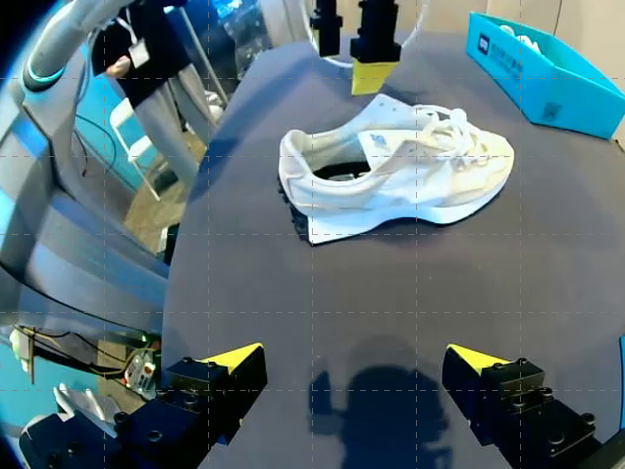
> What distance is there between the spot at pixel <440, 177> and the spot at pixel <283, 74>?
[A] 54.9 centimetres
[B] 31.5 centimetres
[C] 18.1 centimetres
A
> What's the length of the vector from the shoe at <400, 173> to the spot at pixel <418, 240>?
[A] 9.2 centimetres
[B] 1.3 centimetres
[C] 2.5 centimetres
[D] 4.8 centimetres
A
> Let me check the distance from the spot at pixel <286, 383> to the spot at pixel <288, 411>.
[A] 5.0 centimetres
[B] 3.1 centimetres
B
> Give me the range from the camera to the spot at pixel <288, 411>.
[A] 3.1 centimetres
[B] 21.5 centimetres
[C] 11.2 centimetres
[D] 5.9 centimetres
B
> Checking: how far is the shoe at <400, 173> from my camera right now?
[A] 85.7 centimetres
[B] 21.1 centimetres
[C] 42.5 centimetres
B
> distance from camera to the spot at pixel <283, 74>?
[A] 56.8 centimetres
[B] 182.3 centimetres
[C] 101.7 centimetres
A
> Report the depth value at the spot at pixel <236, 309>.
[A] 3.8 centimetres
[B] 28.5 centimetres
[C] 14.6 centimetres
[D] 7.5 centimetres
B
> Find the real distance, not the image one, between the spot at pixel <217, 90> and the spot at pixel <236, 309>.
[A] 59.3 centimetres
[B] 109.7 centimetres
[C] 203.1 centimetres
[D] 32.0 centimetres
C
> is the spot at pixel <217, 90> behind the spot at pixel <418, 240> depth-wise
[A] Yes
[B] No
A
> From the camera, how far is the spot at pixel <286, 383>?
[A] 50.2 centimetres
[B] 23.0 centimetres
B
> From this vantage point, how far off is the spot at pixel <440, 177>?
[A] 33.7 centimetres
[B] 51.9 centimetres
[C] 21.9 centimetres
C
